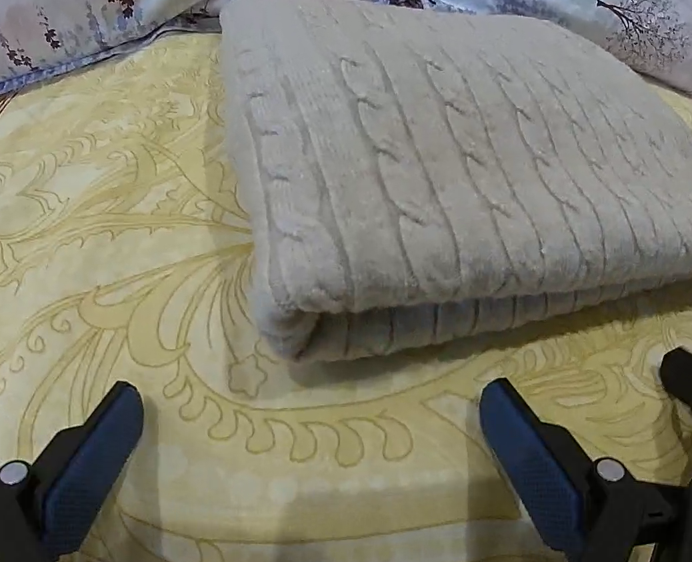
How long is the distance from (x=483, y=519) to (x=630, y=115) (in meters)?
0.177

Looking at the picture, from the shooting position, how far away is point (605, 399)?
0.114 m

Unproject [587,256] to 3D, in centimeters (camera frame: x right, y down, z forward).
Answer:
(7.1, -0.7, 10.4)

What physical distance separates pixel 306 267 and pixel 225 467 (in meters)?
0.059

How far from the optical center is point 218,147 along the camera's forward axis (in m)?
0.171

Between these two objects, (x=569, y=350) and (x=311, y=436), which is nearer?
(x=311, y=436)

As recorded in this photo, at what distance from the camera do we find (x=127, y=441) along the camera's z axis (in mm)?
90

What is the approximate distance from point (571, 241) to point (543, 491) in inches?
2.65

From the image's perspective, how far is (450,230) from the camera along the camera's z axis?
95 millimetres

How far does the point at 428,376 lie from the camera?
117 millimetres

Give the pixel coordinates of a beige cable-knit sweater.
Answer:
(475, 171)

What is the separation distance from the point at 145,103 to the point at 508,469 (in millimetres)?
240

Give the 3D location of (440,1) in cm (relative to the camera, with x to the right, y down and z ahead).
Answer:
(8.0, -22.0, 26.4)

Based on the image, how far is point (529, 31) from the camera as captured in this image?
19.1cm

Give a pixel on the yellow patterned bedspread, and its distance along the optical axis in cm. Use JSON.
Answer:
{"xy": [62, 251], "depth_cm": 13.2}

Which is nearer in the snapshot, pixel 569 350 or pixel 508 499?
pixel 508 499

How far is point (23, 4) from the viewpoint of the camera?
0.172 meters

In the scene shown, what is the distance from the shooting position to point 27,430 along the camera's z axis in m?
0.092

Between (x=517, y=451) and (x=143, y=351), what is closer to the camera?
(x=517, y=451)
